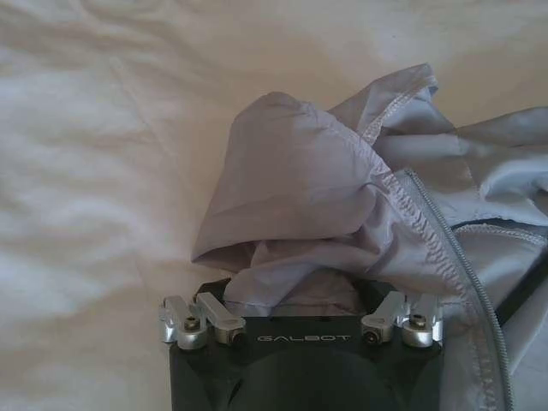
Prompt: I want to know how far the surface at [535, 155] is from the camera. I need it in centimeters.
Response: 23.8 centimeters

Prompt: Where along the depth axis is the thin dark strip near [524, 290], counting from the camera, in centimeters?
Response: 20.2 centimeters

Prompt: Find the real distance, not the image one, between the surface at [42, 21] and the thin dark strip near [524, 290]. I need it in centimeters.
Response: 48.9 centimeters

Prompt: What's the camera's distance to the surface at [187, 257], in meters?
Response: 0.220 meters

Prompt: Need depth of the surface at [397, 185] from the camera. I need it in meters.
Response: 0.215 meters

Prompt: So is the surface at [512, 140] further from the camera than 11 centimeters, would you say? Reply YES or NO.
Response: YES

